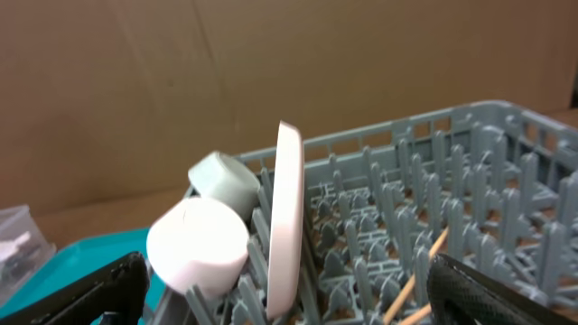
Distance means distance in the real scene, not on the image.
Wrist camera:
Prompt: What's the length of the vector from the spot at x=136, y=273 to the spot at x=105, y=69?
Response: Around 0.635 m

Prompt: which one closer to camera, the spot at x=547, y=236 or the spot at x=193, y=102?
Response: The spot at x=547, y=236

Prompt: Order the spot at x=105, y=69 and the spot at x=485, y=136 by distance to the camera: which is closest?
Response: The spot at x=485, y=136

Prompt: Depth to the spot at x=394, y=300, please.
Response: Around 0.302 m

Prompt: Which is closer to the camera if you compare the spot at x=22, y=291 and the spot at x=136, y=273?
Response: The spot at x=136, y=273

Prompt: How distant is the spot at x=22, y=291 from the spot at x=394, y=300?
Response: Around 0.564 m

Prompt: Estimate the distance that separates the spot at x=547, y=236 and the spot at x=193, y=102.
Response: Around 0.584 m

